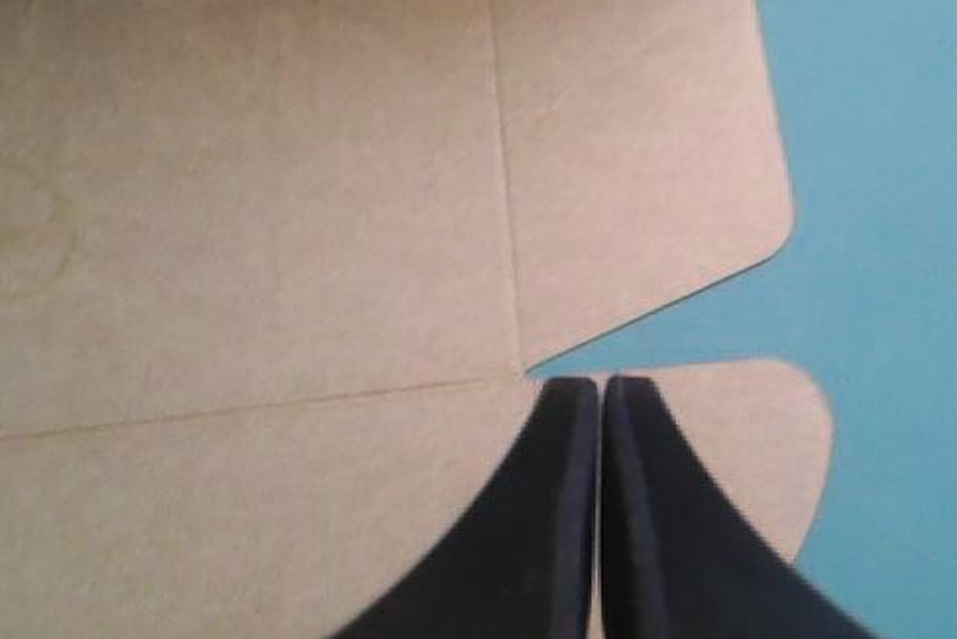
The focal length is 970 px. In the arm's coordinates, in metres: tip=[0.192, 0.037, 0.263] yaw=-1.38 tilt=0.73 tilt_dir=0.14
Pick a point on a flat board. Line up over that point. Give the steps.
Flat board: at (260, 158)
Where the gripper would land: (560, 510)
Gap right in the image: about -0.098 m
Gap up in the image: about 0.103 m
Image right, in the arm's axes = (cos(yaw), sin(yaw)) = (cos(-1.38), sin(-1.38)) = (0.190, -0.982)
Image up, in the arm's axes = (-sin(yaw), cos(yaw)) = (0.982, 0.190)
Move = gap right * image right + gap up * image up = -0.098 * (0.190, -0.982) + 0.103 * (0.982, 0.190) = (0.083, 0.116) m
Goal = tip + move = (0.192, 0.037) + (0.083, 0.116) = (0.275, 0.153) m
Distance to move = sqrt(0.083^2 + 0.116^2) = 0.143 m
Lined up before the move (within 0.02 m)? 0.143 >= 0.02, so no
